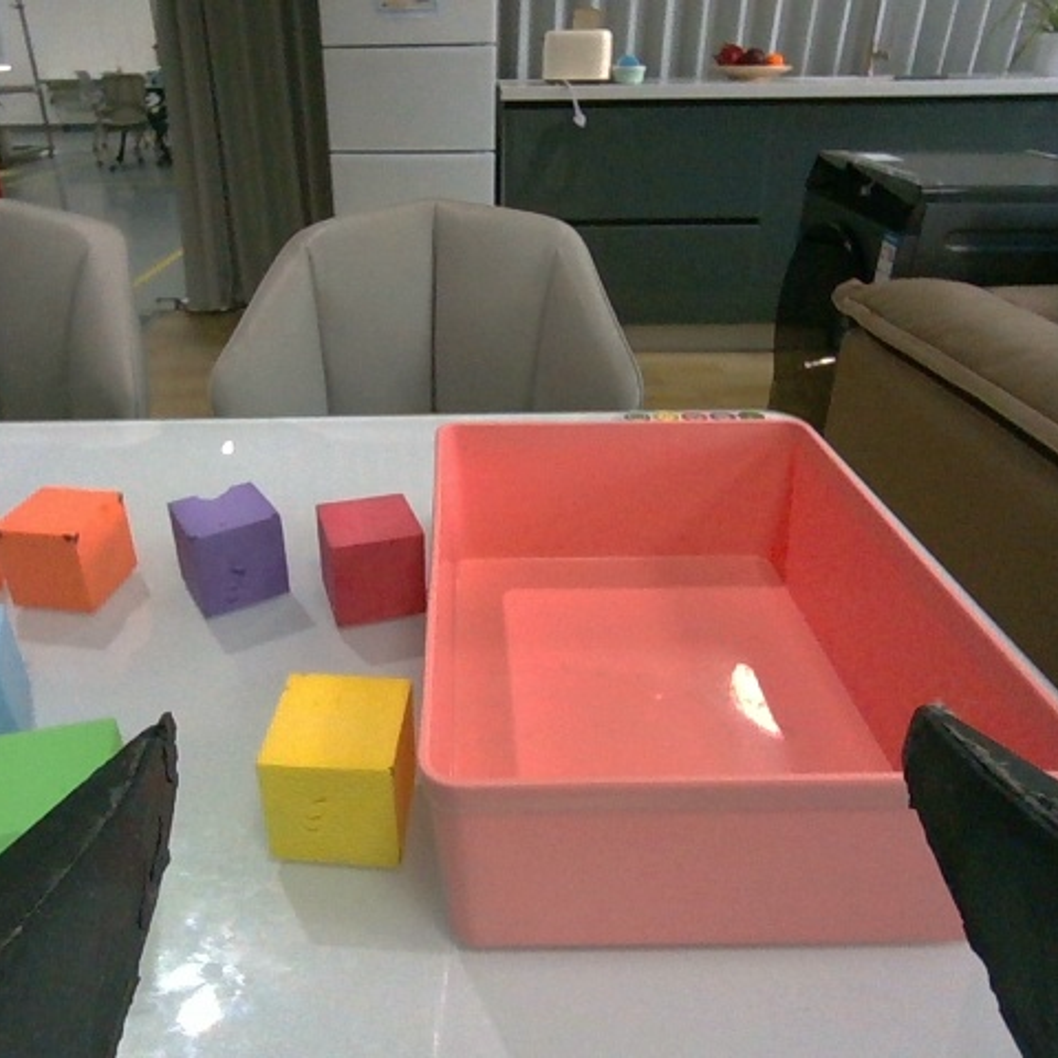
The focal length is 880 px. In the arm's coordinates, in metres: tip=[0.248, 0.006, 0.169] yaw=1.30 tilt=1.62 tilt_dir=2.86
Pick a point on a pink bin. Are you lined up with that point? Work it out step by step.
Pink bin: pixel (673, 882)
Spot straight below the gripper: below the image
Error right in the image: about 0.077 m
Error up in the image: about 0.158 m
Image right, in the arm's axes = (cos(yaw), sin(yaw)) = (cos(1.30), sin(1.30)) = (0.267, 0.964)
Image up, in the arm's axes = (-sin(yaw), cos(yaw)) = (-0.964, 0.267)
Move = error right * image right + error up * image up = 0.077 * (0.267, 0.964) + 0.158 * (-0.964, 0.267) = (-0.132, 0.116) m
New position = tip + move = (0.248, 0.006) + (-0.132, 0.116) = (0.116, 0.122) m
Length of the move = sqrt((-0.132)^2 + 0.116^2) = 0.176 m
Lined up (within 0.02 m)? 0.176 >= 0.02, so no
